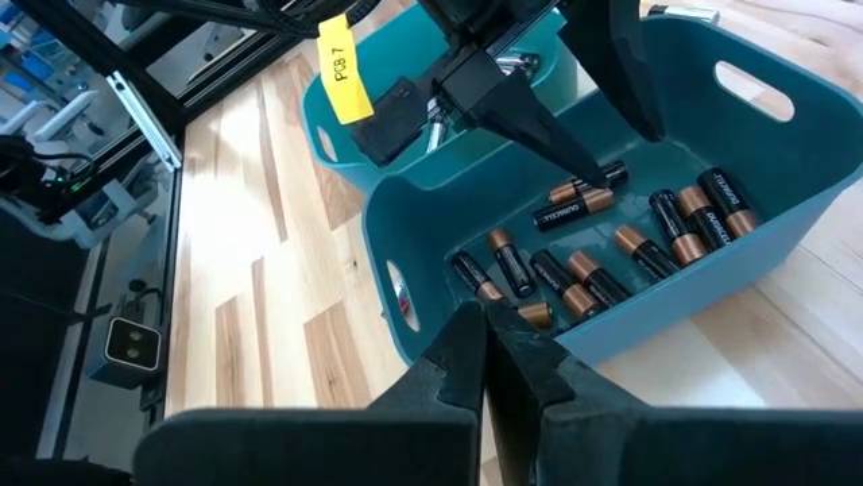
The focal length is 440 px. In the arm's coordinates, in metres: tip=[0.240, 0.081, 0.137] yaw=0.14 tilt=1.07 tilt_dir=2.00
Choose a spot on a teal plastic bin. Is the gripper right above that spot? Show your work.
Teal plastic bin: at (792, 161)
Going straight down, the gripper lands at: (594, 444)
Gap right in the picture ≈ 0.118 m
Gap up in the picture ≈ 0.100 m
Picture right, in the arm's axes = (cos(yaw), sin(yaw)) = (cos(0.14), sin(0.14)) = (0.990, 0.140)
Picture up, in the arm's axes = (-sin(yaw), cos(yaw)) = (-0.140, 0.990)
Move = gap right × picture right + gap up × picture up = 0.118 × (0.990, 0.140) + 0.100 × (-0.140, 0.990) = (0.103, 0.116) m
Target = tip + move = (0.240, 0.081) + (0.103, 0.116) = (0.343, 0.197) m
Distance to move = √(0.103² + 0.116²) = 0.155 m
Lined up (within 0.02 m)? 0.155 ≥ 0.02, so no
